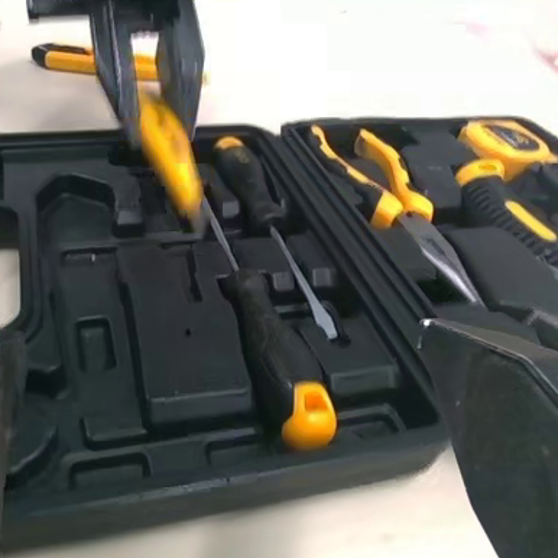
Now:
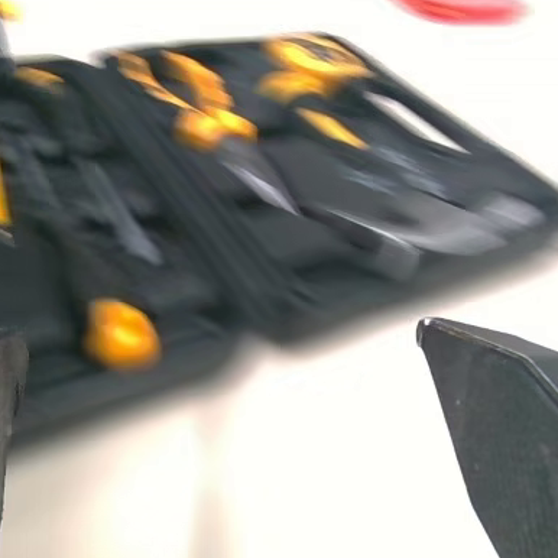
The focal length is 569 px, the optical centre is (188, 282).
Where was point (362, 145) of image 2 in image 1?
[554, 237]
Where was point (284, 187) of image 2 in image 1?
[464, 272]
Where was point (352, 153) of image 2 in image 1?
[544, 246]
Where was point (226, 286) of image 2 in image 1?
[408, 373]
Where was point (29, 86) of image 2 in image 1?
[216, 150]
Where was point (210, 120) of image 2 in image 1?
[389, 197]
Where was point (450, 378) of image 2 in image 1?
on the gripper
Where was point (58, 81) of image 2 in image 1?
[242, 147]
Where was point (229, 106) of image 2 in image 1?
[407, 183]
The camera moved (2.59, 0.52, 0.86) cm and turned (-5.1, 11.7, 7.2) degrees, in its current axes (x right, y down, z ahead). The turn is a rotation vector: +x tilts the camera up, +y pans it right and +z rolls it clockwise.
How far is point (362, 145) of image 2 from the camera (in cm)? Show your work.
Match in image 1: (554, 237)
Lens distortion: too large to triangulate
Depth by eye ≈ 29.8 cm
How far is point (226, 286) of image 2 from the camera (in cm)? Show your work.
Match in image 1: (408, 373)
Lens distortion: small
Corrected for the turn = (408, 373) rotated by (5.1, -11.7, -7.2) degrees = (287, 299)
Parallax in x = 287 - 226 = 61 px
Pixels from centre = 287 - 188 = 99 px
Depth = (focal length · move right - pixels from centre · move ahead) / parallax = (569 · 2.59 - 99 · 0.86) / 61 = (1473.71 - 85.14) / 61 = 1388.57 / 61 = 22.8 cm
